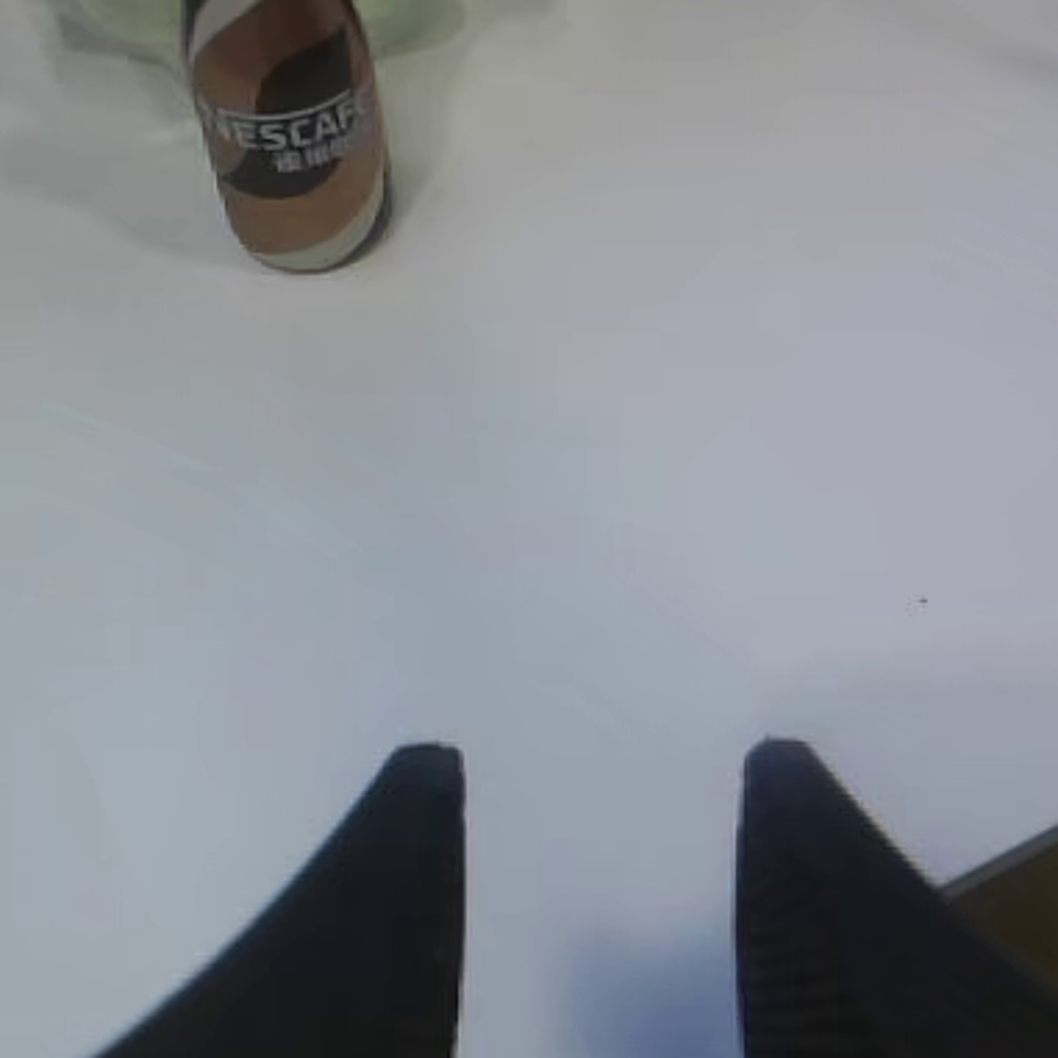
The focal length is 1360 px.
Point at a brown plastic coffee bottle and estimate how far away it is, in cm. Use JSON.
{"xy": [279, 56], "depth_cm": 40.2}
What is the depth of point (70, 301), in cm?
46.2
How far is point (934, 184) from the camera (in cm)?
48.9
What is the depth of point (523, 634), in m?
0.380
